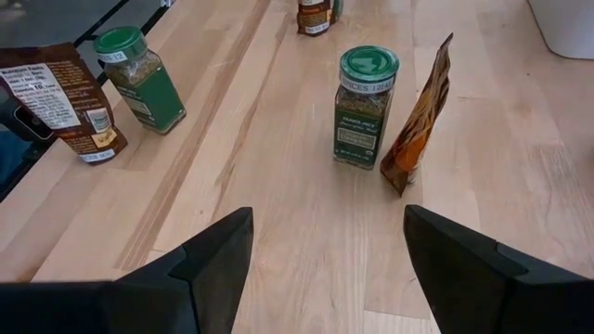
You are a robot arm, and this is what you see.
Quick sanity check: is the green-lidded jar at (135, 70) closer than 0.14 m to the end effector tips? Return a boolean. Answer: false
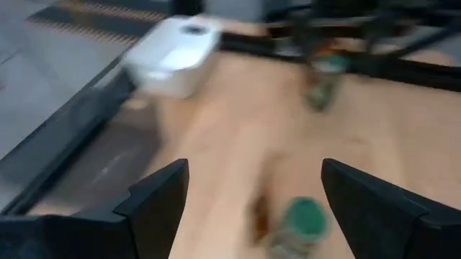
Quick sanity check: is the green-lidded jar at (300, 233) closer than 0.24 m to the end effector tips? Return a boolean. Answer: true
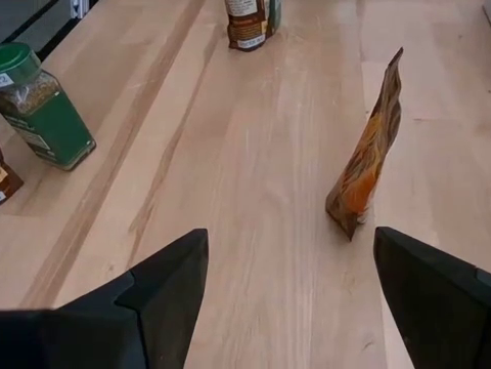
Quick sanity check: is the green-lidded jar closer than 0.4 m to the end effector tips? Return a boolean. Answer: true
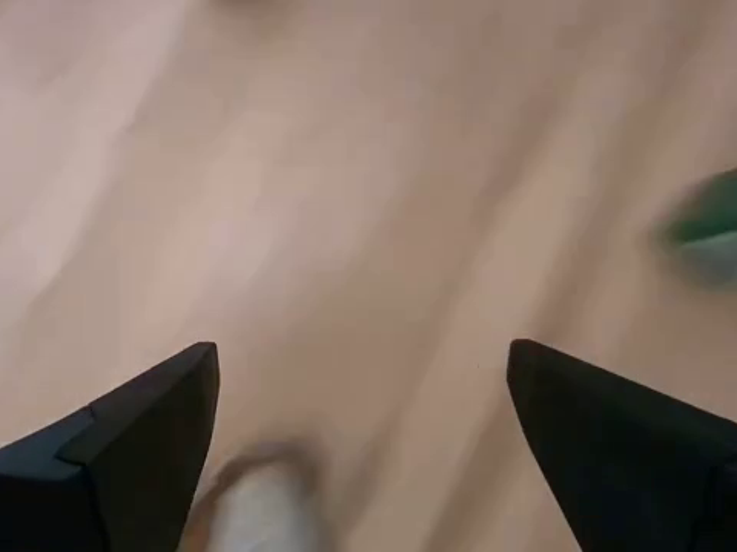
Quick sanity check: is the green-lidded jar closer than 0.4 m to the end effector tips? Return a boolean. Answer: true
